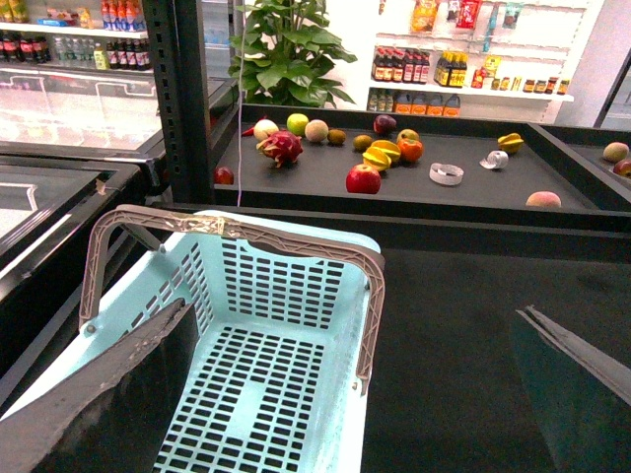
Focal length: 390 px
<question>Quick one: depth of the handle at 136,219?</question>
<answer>37.5 centimeters</answer>
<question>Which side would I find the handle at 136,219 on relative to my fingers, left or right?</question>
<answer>left</answer>
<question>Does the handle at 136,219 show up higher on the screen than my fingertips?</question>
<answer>yes</answer>
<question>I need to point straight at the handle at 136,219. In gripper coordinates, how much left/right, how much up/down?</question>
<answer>left by 17.9 centimeters, down by 10.0 centimeters</answer>
